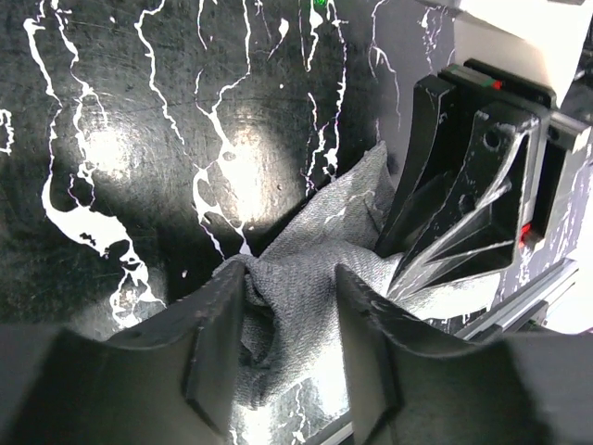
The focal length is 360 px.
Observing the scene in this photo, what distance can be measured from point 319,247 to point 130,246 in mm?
89

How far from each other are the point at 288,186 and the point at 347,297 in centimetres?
9.8

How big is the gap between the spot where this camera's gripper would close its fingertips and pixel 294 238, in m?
0.048

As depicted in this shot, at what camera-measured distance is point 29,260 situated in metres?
0.124

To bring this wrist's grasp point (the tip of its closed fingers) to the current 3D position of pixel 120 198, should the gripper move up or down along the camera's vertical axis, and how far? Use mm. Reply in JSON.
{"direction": "up", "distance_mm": 30}

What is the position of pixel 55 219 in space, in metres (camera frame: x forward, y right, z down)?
(0.127, -0.086, -0.002)

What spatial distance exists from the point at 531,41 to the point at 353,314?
0.123 m

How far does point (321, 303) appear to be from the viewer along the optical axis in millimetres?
157

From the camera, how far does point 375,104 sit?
0.726 ft

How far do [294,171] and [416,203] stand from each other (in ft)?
0.240

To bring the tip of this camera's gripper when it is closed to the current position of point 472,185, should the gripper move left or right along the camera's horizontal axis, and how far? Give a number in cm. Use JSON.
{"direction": "right", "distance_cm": 8.1}

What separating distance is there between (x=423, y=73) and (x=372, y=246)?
0.124m

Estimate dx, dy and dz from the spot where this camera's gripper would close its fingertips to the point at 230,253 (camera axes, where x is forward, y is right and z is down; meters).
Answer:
(0.028, -0.031, -0.006)

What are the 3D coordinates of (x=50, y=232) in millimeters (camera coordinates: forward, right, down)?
(127, -88, 2)

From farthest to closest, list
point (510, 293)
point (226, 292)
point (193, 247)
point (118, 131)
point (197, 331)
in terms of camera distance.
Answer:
point (510, 293) > point (193, 247) > point (118, 131) > point (226, 292) > point (197, 331)

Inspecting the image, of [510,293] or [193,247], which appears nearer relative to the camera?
[193,247]

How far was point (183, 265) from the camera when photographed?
0.534ft

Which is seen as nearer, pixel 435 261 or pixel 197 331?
pixel 197 331

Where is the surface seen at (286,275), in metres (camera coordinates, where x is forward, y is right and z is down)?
(0.156, -0.005, 0.021)

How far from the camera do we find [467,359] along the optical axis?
0.127ft

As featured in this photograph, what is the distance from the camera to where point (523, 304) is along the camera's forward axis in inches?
20.48

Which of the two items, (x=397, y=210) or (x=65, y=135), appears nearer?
(x=65, y=135)

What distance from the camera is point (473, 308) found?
0.859 ft

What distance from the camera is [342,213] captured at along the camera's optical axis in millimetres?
216

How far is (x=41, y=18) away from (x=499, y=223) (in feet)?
0.688

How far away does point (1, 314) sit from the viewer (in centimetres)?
12.3

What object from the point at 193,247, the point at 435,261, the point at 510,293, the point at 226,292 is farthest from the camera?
the point at 510,293
